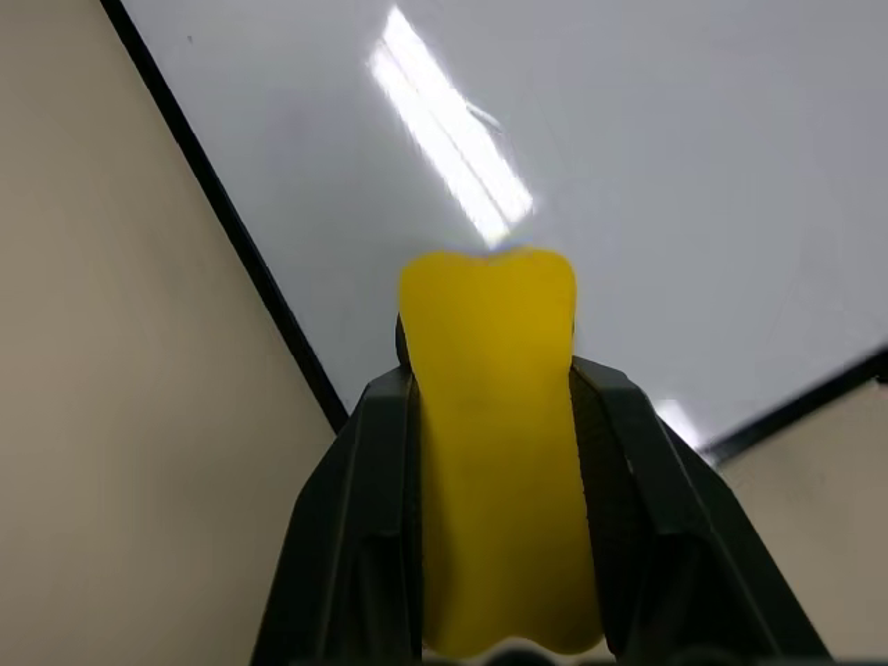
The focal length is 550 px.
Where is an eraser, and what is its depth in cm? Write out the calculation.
Position in the image: (493, 415)
Edge pixels: (485, 259), (513, 636)
Apparent size = √((513 − 485)² + (636 − 259)²) = 378 px
True size ≈ 6.0 cm
Distance = focal length × true size / apparent size = 550 × 6.0 / 378 = 8.7 cm
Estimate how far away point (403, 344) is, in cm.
9.7
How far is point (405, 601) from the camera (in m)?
0.06
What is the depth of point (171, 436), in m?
0.12
